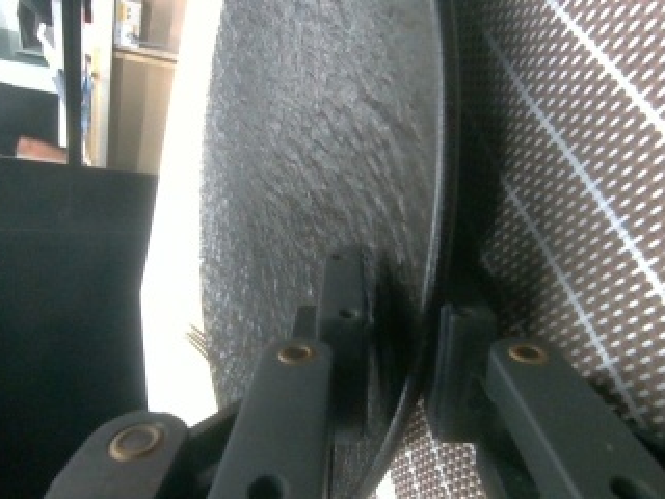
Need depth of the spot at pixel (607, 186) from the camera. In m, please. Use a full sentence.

The depth of the spot at pixel (607, 186) is 0.072 meters.

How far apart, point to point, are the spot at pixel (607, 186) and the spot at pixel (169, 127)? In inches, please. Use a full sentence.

As the crow flies, the spot at pixel (607, 186) to the spot at pixel (169, 127) is 20.1 inches.

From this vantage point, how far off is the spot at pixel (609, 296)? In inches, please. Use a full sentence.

In camera coordinates, the spot at pixel (609, 296) has a depth of 2.8 inches.

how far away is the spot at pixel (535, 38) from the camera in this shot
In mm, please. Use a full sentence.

In camera coordinates, the spot at pixel (535, 38) has a depth of 84 millimeters.

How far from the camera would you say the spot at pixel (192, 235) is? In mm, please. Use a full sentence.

The camera sees the spot at pixel (192, 235) at a depth of 393 millimeters.

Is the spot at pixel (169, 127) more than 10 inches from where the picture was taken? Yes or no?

yes

